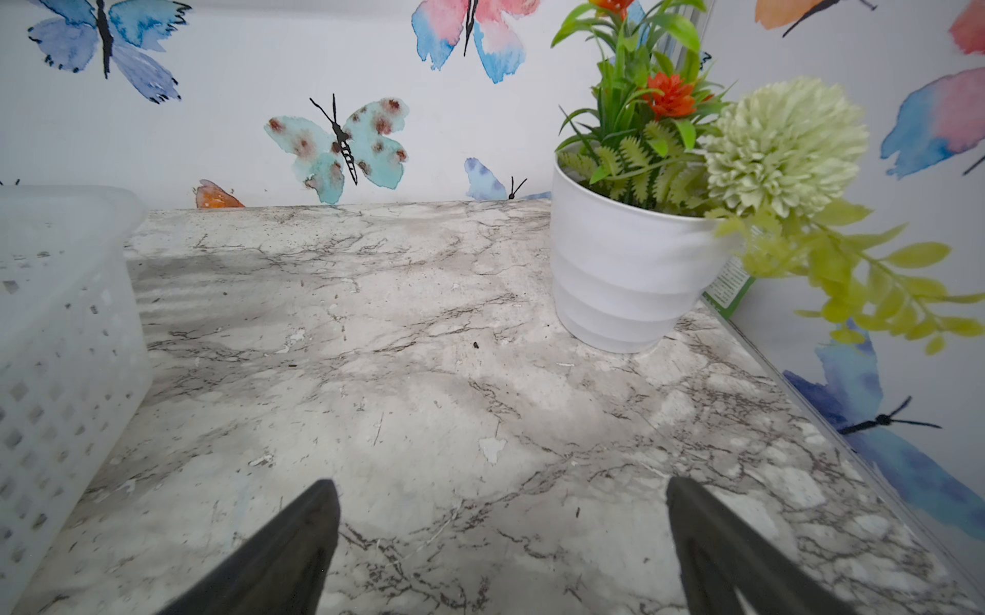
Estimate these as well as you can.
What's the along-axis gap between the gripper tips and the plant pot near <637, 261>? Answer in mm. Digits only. 122
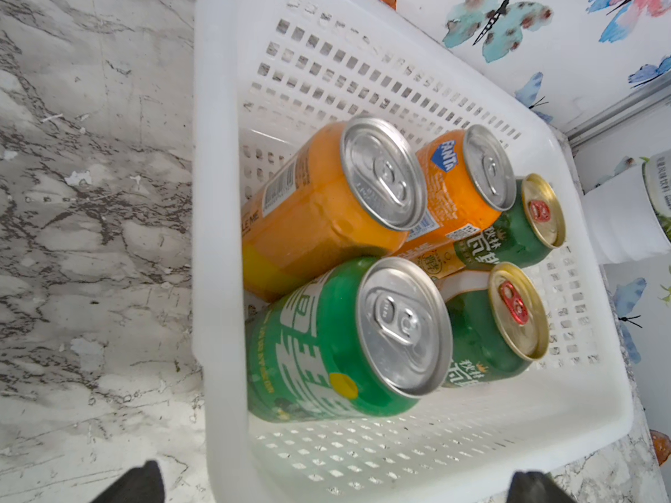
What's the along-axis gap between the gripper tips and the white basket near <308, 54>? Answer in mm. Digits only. 211
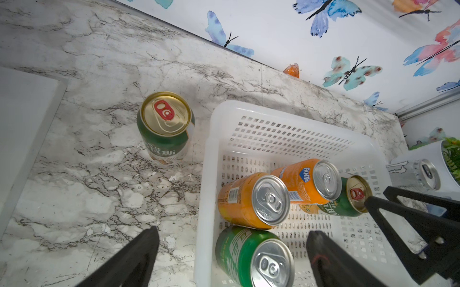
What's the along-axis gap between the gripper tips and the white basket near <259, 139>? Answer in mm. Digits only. 206
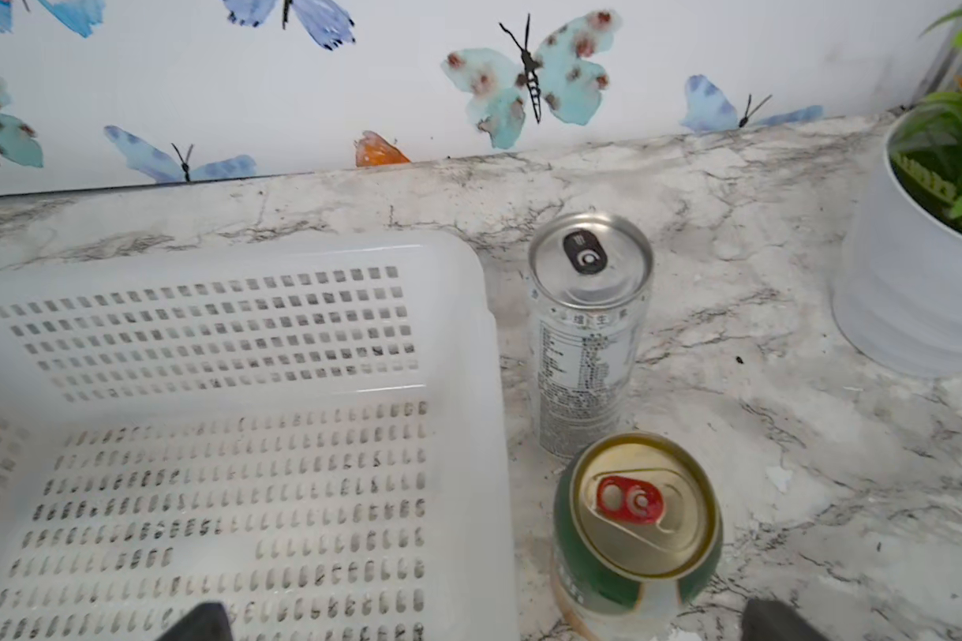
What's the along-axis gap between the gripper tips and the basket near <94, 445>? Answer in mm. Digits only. 227
